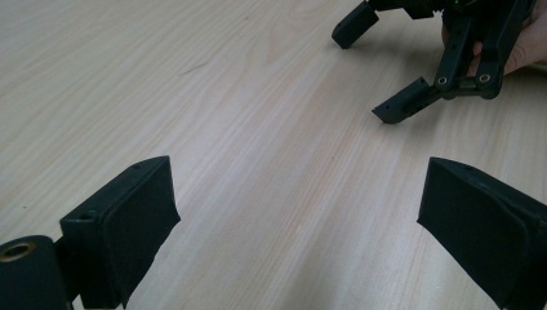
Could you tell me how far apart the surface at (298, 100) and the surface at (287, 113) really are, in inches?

0.7 in

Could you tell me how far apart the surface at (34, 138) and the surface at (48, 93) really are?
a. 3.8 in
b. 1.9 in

b

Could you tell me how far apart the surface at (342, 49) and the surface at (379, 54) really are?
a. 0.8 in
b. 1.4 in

b

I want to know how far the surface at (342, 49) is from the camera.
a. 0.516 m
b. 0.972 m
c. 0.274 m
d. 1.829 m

c

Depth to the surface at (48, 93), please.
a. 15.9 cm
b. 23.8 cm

b

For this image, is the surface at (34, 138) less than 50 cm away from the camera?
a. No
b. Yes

b

